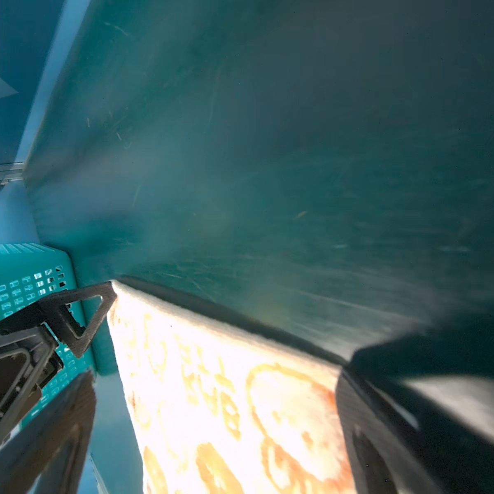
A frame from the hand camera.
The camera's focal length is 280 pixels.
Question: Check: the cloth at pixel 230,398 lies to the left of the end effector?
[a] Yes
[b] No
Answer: b

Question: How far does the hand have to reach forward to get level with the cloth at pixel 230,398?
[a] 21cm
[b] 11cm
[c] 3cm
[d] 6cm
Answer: c

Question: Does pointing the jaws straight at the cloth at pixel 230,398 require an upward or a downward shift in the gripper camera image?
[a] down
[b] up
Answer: a

